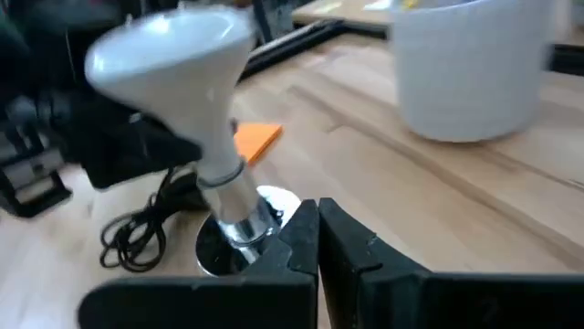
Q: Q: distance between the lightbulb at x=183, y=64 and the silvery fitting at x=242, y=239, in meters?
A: My estimate is 0.138 m.
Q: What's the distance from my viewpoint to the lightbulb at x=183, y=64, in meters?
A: Estimated at 0.140 m.
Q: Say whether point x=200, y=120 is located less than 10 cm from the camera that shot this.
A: Nope
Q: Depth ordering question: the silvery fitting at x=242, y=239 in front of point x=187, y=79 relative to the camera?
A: Nope
